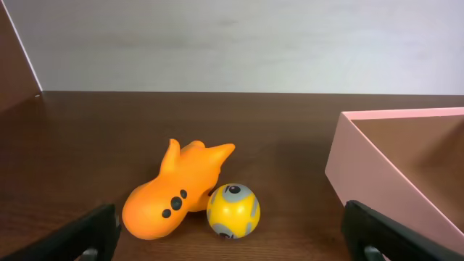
Given that the yellow ball won't move, must the orange toy go left or right to reach it? -> right
In terms of width, is the yellow ball smaller than 2 centimeters? -> no
